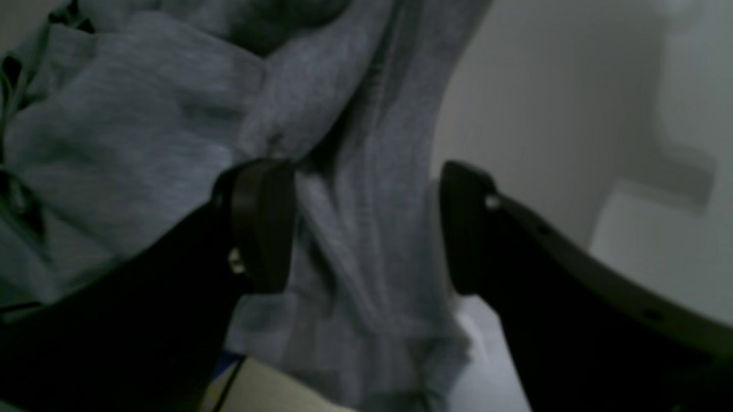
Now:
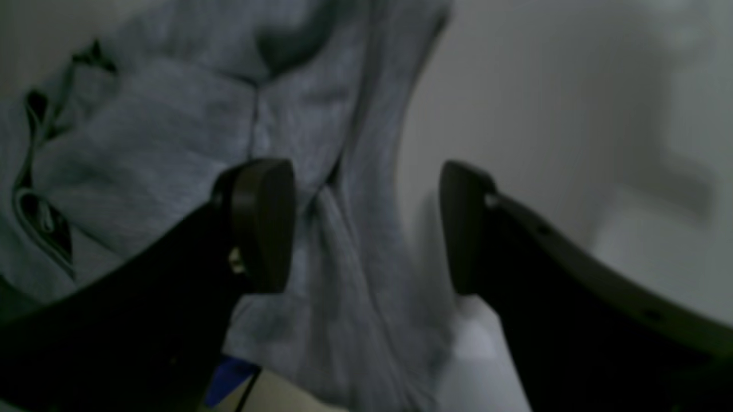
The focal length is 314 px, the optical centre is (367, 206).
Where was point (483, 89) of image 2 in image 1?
[526, 86]
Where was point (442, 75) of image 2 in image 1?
[482, 67]
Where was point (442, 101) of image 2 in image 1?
[480, 96]
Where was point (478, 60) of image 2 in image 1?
[524, 55]
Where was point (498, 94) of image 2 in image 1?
[542, 93]
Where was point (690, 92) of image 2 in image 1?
out of view
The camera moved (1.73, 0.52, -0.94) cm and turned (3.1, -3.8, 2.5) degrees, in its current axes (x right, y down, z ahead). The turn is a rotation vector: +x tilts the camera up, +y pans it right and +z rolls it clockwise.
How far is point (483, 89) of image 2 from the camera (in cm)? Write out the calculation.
Same point in image 1: (526, 86)
Lens distortion: small
Without the rotation = (526, 86) rotated by (-3.1, 3.8, -2.5) degrees = (544, 94)
Shift in x = 544 − 483 = 61 px
Pixels from centre = 544 − 367 = 177 px
Depth = (focal length × move right − pixels from centre × move ahead) ÷ shift = (314 × 1.73 − 177 × (-0.94)) ÷ 61 = (543.22 − (-166.38)) ÷ 61 = 709.6 ÷ 61 = 11.6 cm
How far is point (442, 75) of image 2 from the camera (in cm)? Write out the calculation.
Same point in image 1: (482, 67)
Lens distortion: small
Without the rotation = (482, 67) rotated by (-3.1, 3.8, -2.5) degrees = (497, 78)
Shift in x = 497 − 442 = 55 px
Pixels from centre = 497 − 367 = 130 px
Depth = (focal length × move right − pixels from centre × move ahead) ÷ shift = (314 × 1.73 − 130 × (-0.94)) ÷ 55 = (543.22 − (-122.2)) ÷ 55 = 665.42 ÷ 55 = 12.1 cm
